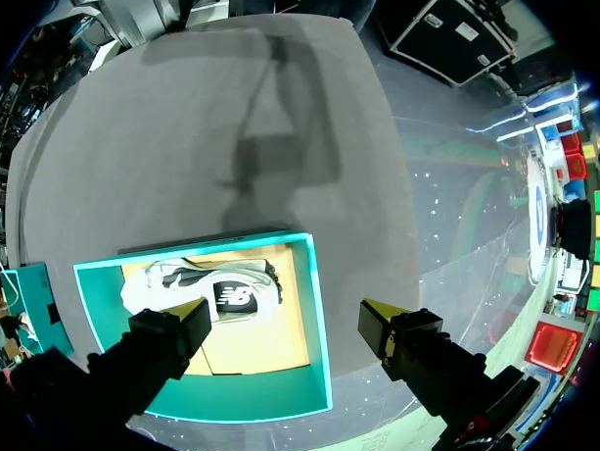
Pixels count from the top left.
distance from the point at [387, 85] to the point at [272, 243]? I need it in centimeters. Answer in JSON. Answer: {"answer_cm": 163.3}
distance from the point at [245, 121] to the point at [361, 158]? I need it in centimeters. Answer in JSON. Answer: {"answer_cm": 24.2}
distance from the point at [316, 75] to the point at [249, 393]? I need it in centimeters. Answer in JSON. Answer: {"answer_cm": 67.2}
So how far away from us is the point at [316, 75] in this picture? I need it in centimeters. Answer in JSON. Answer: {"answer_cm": 37.7}
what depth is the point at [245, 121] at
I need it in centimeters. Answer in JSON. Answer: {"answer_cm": 35.2}
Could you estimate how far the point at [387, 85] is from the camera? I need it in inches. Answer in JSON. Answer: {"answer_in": 48.0}
